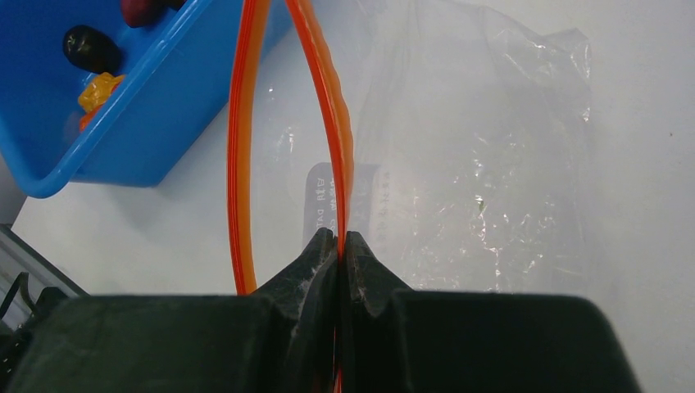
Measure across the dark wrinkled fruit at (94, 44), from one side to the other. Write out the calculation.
True size: about 5.6 cm
Edges: (84, 69), (100, 32)
Size in pixels = sqrt((100 - 84)^2 + (69 - 32)^2) = 40 px
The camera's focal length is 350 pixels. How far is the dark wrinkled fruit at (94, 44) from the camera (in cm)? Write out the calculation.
Depth = focal length * true size / size in pixels = 350 * 5.6 / 40 = 49.0 cm
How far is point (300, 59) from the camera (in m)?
0.401
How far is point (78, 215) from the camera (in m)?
0.480
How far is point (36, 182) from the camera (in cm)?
32.5
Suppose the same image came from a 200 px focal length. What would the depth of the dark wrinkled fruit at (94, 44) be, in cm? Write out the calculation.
Depth = focal length * true size / size in pixels = 200 * 5.6 / 40 = 28.0 cm
